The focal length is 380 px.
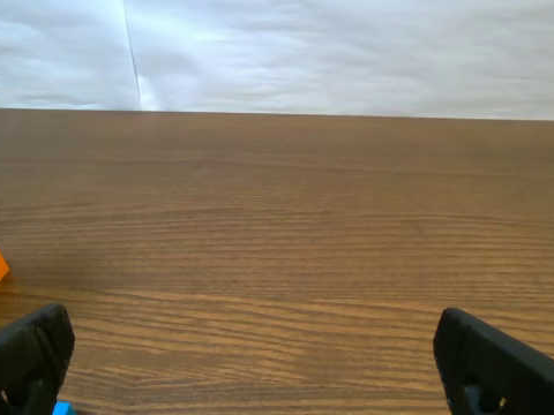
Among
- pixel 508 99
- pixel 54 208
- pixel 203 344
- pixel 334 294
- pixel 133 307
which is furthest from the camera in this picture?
pixel 508 99

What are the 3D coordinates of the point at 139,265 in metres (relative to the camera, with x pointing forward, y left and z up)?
(0.336, 0.126, -0.053)

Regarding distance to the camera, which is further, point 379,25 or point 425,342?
point 379,25

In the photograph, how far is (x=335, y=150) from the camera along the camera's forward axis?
525mm

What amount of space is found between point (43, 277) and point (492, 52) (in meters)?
0.641

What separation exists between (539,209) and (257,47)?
1.364 ft

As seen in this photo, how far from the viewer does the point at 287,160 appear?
50.0 centimetres

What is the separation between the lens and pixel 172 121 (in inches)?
23.14

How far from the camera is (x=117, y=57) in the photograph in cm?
56.9

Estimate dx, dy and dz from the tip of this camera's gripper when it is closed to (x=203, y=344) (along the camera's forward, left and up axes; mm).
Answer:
(174, 47, -69)

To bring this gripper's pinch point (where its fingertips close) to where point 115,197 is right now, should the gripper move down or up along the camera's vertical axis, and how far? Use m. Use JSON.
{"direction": "up", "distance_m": 0.043}

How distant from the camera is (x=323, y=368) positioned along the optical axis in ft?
0.861

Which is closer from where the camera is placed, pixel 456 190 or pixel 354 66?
pixel 456 190

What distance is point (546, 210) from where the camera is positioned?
1.400 feet

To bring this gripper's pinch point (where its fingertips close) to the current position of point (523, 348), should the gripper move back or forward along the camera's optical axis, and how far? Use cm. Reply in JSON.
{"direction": "back", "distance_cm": 1.9}

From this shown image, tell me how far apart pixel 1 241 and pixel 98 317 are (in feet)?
0.517

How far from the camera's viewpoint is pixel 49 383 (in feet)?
0.278

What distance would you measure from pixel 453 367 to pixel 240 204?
33.8 centimetres

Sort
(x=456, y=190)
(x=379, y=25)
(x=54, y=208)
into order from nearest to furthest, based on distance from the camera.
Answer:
(x=54, y=208), (x=456, y=190), (x=379, y=25)

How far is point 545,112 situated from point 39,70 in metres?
0.807

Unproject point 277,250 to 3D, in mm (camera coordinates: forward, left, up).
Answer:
(358, 0, -41)

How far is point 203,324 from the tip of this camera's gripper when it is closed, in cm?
20.2

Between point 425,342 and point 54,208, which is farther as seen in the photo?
point 54,208

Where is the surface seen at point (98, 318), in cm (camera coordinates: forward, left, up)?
(28.5, 14.0, -8.7)

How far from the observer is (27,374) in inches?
3.03

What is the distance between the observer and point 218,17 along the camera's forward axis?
1.755 ft
